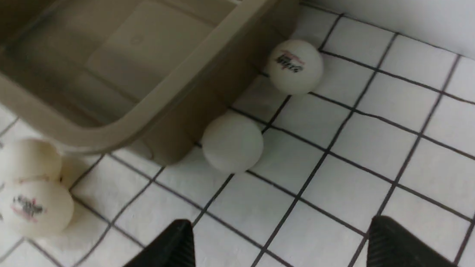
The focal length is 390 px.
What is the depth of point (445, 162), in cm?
24.8
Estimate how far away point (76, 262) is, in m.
0.259
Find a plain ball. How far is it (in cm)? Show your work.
Location: (233, 135)
Opposite edges: (202, 143), (263, 143)
Size in pixels = 263 - 202 = 61 px
Physical size ≈ 4.2 cm
Depth = focal length · physical size / size in pixels = 390 · 4.2 / 61 = 26.9 cm
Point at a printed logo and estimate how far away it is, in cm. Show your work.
Location: (288, 60)
Opposite edges: (278, 56), (302, 70)
Size in pixels = √((302 - 278)² + (70 - 56)²) = 28 px
Physical size ≈ 2.0 cm
Depth = focal length · physical size / size in pixels = 390 · 2.0 / 28 = 27.9 cm
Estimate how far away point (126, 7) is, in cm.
38.8
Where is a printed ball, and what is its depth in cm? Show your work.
Location: (35, 204)
Opposite edges: (36, 181), (36, 237)
Size in pixels = 237 - 181 = 56 px
Physical size ≈ 3.7 cm
Depth = focal length · physical size / size in pixels = 390 · 3.7 / 56 = 25.8 cm
